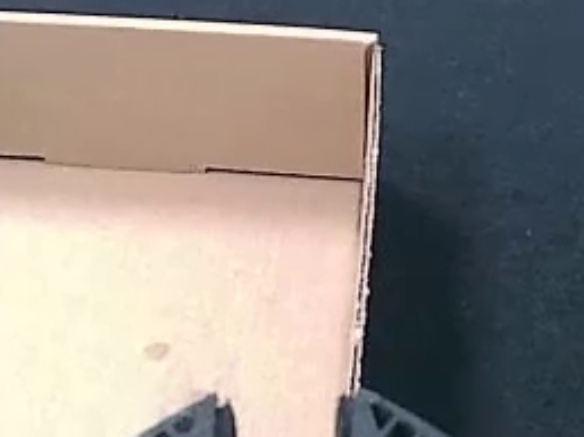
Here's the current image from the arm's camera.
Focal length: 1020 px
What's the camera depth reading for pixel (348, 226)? 31.9 centimetres.
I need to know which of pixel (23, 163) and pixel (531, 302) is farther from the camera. Pixel (23, 163).
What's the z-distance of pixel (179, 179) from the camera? 34.0 centimetres.
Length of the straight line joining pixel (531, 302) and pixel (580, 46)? 12.1 centimetres.
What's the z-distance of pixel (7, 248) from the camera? 32.0 centimetres.
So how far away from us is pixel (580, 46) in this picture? 35.7 centimetres.
